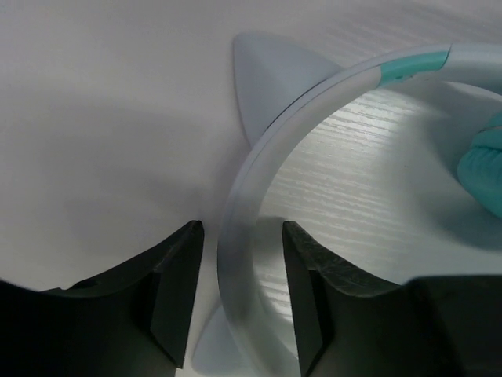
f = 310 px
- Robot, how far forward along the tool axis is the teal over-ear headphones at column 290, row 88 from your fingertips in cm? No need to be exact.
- Approx. 4 centimeters.
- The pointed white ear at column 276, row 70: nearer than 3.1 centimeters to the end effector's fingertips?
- No.
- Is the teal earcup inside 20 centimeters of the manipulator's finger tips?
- Yes.
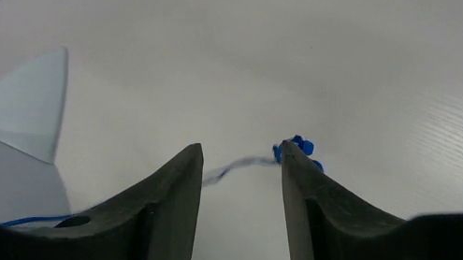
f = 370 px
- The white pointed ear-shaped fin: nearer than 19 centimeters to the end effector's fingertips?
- Yes.
